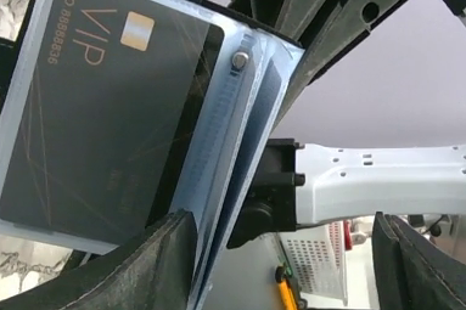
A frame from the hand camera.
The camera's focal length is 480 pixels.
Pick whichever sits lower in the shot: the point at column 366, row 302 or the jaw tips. In the shot, the point at column 366, row 302 appears lower than the jaw tips.
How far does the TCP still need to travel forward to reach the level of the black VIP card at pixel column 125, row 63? Approx. 0.042 m.
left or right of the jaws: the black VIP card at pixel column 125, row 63 Left, judging by the image.
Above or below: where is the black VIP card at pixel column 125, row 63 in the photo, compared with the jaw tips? In the photo, the black VIP card at pixel column 125, row 63 is above the jaw tips.
